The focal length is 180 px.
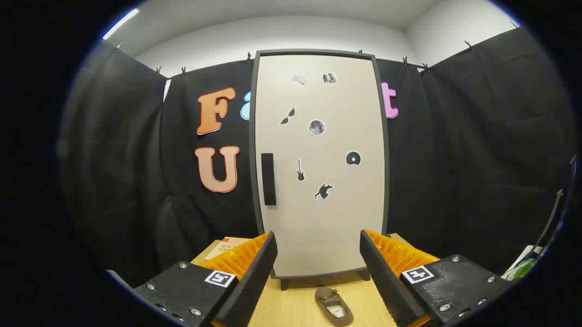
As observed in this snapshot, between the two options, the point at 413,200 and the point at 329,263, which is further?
the point at 413,200

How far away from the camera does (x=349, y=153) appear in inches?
18.77

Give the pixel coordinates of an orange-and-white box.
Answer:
(226,246)

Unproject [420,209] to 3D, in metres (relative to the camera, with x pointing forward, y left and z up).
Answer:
(0.903, -0.822, -0.351)

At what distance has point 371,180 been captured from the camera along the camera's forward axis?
1.564 feet

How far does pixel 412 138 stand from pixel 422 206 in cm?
52.3

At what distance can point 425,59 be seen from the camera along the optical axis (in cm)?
86.5

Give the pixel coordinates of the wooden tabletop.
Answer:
[288,311]

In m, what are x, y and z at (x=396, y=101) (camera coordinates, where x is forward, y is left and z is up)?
(0.902, -0.632, 0.436)

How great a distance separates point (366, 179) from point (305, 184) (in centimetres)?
17.3

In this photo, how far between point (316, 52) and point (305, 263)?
0.779m

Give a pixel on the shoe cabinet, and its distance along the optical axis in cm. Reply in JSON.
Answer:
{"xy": [319, 219], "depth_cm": 48.9}

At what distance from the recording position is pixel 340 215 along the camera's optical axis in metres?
0.486

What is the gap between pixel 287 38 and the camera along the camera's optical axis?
103.8 centimetres

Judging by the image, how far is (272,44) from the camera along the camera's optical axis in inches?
40.77

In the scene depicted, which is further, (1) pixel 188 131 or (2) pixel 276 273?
(1) pixel 188 131

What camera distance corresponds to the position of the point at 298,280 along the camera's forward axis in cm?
55.1

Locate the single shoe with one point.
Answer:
(334, 306)

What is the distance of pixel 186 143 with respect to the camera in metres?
0.987

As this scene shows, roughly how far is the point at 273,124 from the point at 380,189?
1.230 ft

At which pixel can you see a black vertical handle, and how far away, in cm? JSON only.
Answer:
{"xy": [268, 178], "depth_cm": 47.2}

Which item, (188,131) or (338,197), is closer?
(338,197)
